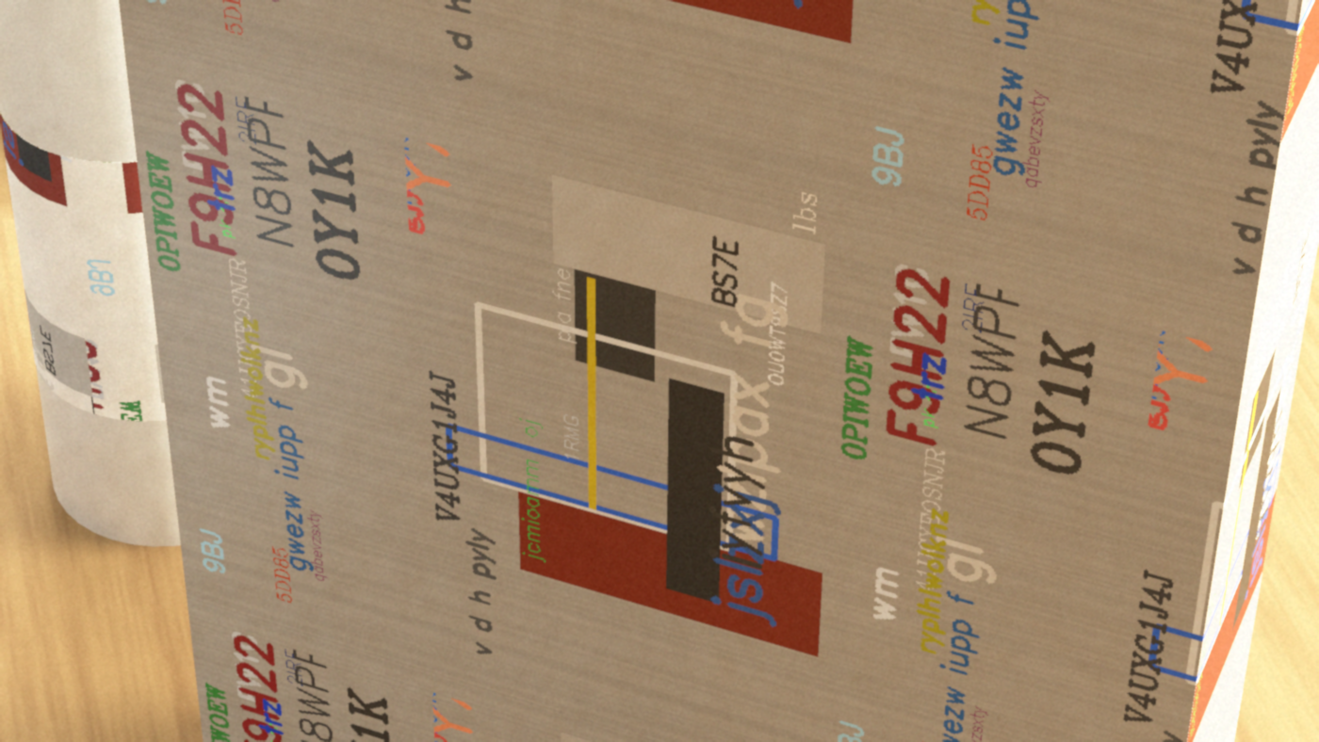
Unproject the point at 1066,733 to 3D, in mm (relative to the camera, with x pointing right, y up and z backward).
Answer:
(73, -66, -598)

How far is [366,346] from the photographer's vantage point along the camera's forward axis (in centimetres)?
60.9

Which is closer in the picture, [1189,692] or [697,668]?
[1189,692]

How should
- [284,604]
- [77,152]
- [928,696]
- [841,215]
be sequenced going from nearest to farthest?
[841,215], [928,696], [284,604], [77,152]

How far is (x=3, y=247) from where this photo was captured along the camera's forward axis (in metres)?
0.895

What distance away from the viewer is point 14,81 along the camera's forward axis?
728 millimetres

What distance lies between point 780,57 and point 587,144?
0.142 feet

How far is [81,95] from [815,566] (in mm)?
218

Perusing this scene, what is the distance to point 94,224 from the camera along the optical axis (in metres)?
0.742

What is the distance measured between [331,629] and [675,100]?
0.543 feet

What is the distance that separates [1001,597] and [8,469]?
32.9 centimetres

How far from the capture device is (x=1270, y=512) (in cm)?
61.7

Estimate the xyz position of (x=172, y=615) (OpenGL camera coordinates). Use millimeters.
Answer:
(-115, -58, -785)

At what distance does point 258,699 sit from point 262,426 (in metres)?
0.077

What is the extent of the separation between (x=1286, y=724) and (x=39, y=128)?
31.3cm

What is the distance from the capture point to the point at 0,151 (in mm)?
930

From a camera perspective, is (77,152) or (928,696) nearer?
(928,696)

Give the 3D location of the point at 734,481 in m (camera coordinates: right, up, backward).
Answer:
(0.013, -0.020, -0.593)

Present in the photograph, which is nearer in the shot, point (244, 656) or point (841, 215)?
point (841, 215)

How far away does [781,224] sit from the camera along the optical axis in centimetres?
55.3

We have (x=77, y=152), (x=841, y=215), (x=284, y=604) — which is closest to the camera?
(x=841, y=215)

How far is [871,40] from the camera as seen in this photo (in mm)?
523

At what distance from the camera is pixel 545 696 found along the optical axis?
648mm
